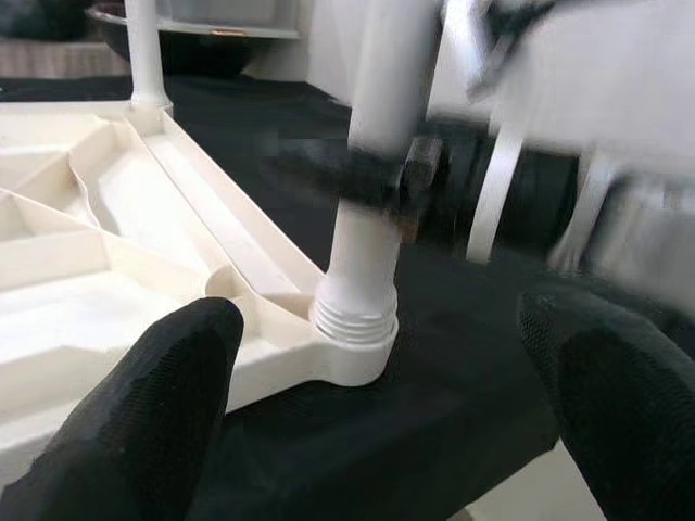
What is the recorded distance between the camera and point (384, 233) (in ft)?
0.76

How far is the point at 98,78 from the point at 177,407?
3.131 ft

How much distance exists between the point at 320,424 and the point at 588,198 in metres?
0.19

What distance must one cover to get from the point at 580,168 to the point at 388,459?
20.0cm

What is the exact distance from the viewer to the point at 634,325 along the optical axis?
0.07m

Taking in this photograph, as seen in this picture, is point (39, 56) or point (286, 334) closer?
point (286, 334)

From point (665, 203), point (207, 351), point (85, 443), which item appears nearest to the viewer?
point (85, 443)

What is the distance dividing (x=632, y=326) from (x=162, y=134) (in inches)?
24.97

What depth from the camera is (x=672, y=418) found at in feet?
0.20

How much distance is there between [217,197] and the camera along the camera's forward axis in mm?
453

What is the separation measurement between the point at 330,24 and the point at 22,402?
2.911ft

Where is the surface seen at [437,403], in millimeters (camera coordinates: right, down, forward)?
(59, 98, 300)

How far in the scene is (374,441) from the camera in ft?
0.88

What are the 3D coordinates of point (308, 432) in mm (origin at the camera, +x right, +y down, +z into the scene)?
(-24, 102, 259)

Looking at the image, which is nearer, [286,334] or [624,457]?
[624,457]

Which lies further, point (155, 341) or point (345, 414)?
point (345, 414)

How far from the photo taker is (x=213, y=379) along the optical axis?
3.23 inches

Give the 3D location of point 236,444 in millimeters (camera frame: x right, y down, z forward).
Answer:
(-63, 102, 244)

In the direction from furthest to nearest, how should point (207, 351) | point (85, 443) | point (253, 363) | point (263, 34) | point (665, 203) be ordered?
point (263, 34), point (253, 363), point (665, 203), point (207, 351), point (85, 443)

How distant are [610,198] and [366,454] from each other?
192mm

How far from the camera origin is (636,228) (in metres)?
0.17

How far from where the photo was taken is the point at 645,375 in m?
0.07

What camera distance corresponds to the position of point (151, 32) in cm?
58.2
